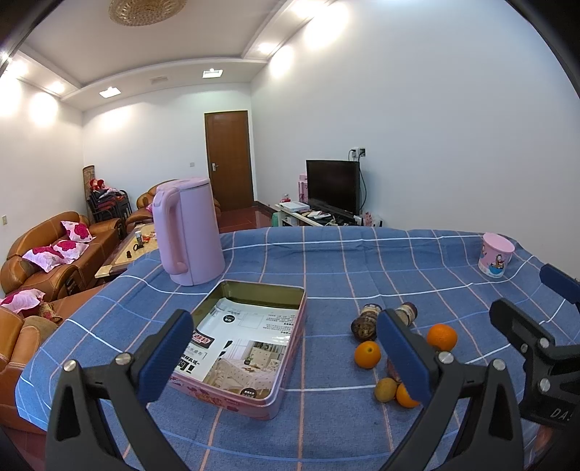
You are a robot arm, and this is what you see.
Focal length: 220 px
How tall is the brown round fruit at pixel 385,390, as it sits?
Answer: 22mm
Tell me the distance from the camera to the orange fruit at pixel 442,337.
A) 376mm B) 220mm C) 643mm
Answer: B) 220mm
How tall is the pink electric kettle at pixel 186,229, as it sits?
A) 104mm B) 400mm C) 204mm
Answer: C) 204mm
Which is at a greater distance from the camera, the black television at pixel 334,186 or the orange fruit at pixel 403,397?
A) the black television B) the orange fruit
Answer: A) the black television
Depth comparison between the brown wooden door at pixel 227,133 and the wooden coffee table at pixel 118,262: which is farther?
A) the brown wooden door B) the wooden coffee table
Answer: A) the brown wooden door
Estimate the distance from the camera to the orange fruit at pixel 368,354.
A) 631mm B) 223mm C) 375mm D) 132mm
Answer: B) 223mm
